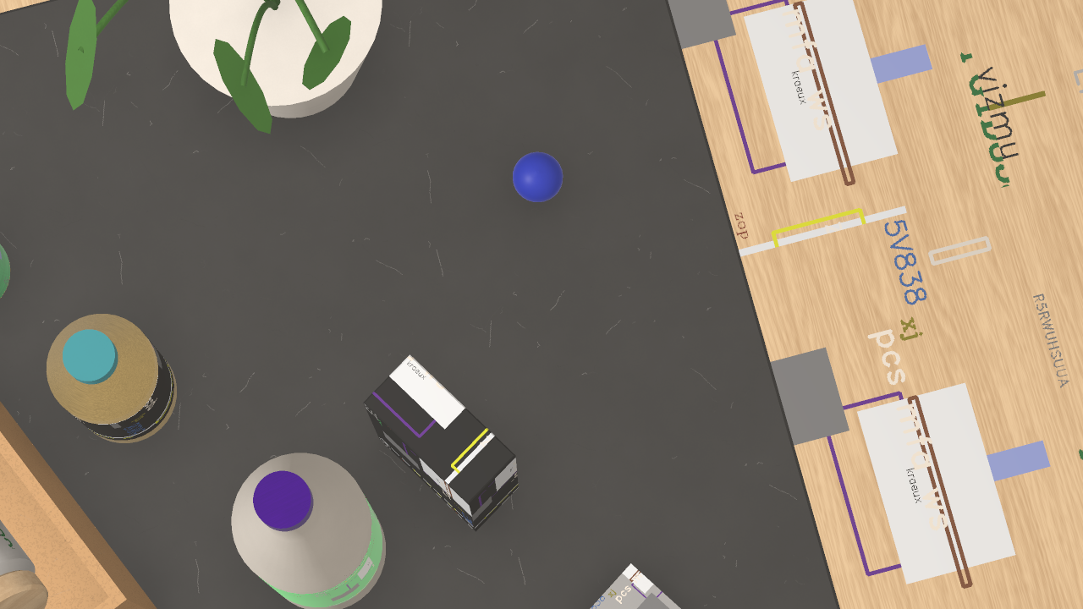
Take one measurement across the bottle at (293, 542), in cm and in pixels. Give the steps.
Actual size ≈ 7.4 cm
Opposite edges: (251, 568), (366, 499)
Size in the image = √((366 − 251)² + (568 − 499)²) = 134 px
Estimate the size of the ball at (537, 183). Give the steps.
Actual size ≈ 3.0 cm
Opposite edges: (537, 152), (537, 201)
Size in the image = 201 − 152 = 49 px
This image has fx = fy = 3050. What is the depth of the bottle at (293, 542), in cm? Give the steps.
Depth = focal length × actual size ÷ size in the image = 3050 × 7.4 ÷ 134 = 168.4 cm
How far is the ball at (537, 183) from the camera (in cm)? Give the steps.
Depth = focal length × actual size ÷ size in the image = 3050 × 3.0 ÷ 49 = 186.7 cm
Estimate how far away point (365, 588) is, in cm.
183.7
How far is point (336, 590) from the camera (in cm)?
174.3
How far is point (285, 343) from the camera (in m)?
1.894
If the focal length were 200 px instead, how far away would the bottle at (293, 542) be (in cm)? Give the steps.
Depth = focal length × actual size ÷ size in the image = 200 × 7.4 ÷ 134 = 11.0 cm
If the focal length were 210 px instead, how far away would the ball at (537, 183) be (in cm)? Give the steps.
Depth = focal length × actual size ÷ size in the image = 210 × 3.0 ÷ 49 = 12.9 cm
